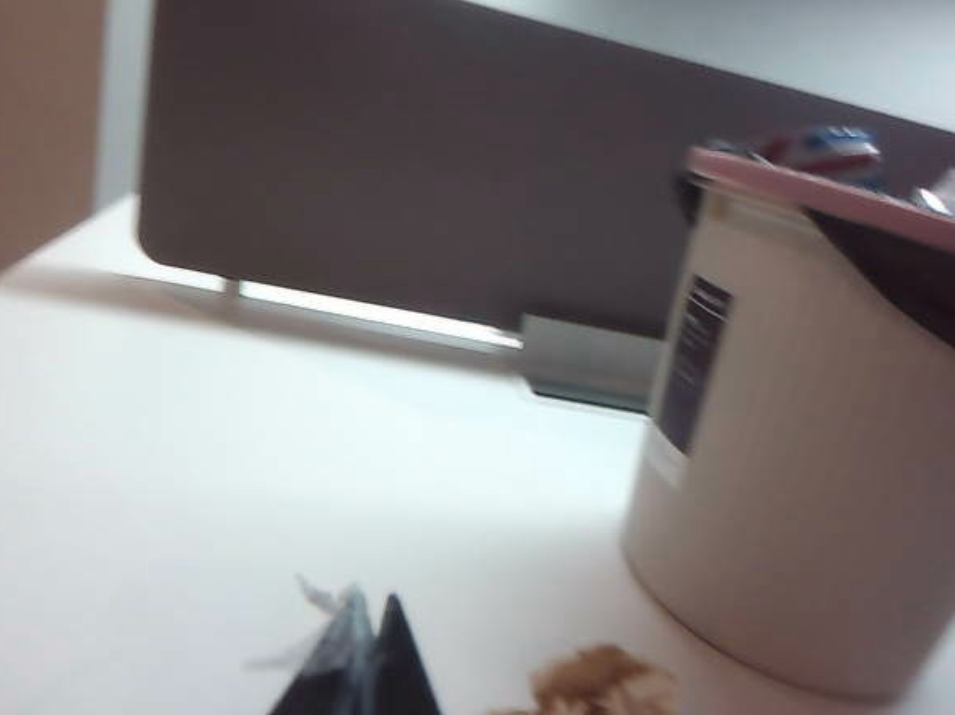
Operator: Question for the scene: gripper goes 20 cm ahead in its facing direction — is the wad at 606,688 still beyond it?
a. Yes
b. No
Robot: b.
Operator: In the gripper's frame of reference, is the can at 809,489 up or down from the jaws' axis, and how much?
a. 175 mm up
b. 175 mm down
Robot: b.
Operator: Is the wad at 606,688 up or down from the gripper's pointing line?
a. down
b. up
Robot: a.
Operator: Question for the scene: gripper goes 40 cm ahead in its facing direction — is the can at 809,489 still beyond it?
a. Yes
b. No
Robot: b.
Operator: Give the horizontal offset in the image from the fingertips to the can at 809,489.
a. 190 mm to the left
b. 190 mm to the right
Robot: b.
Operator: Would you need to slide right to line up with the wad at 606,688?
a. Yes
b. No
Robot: a.
